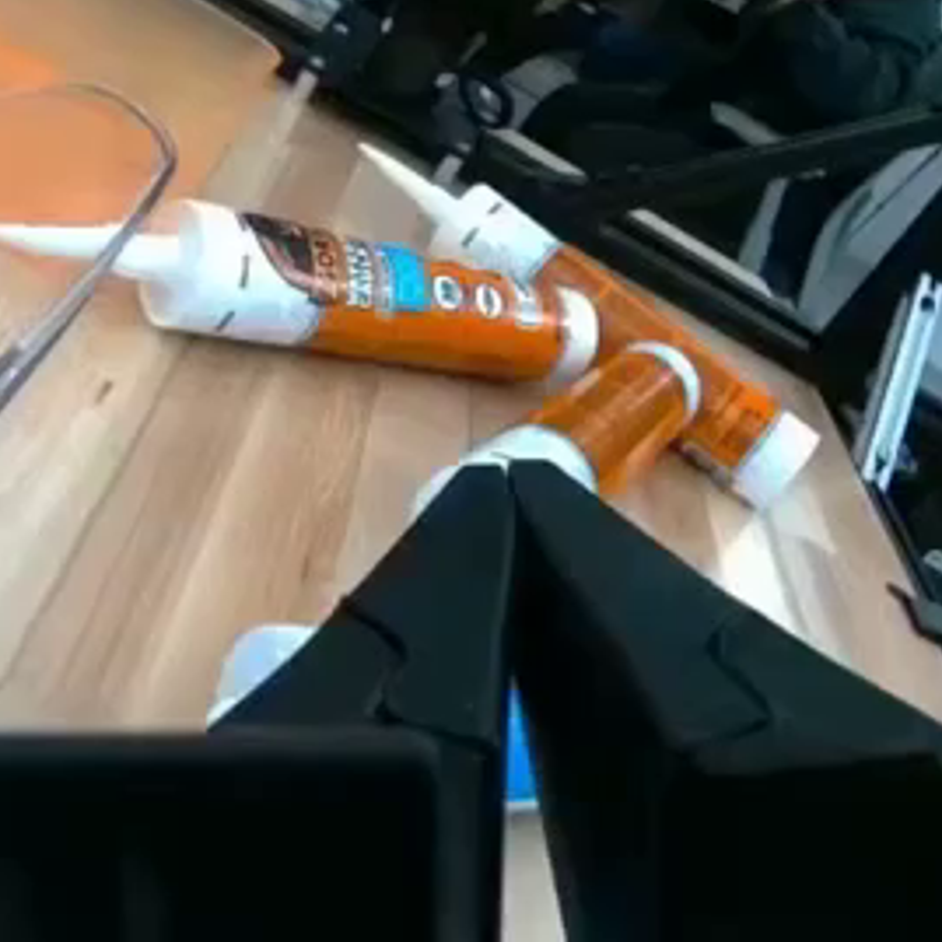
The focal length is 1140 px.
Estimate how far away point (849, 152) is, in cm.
76.1
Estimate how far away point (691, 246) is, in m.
0.87
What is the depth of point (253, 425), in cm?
41.9
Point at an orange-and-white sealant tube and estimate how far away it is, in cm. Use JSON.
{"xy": [250, 278], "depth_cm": 42.5}
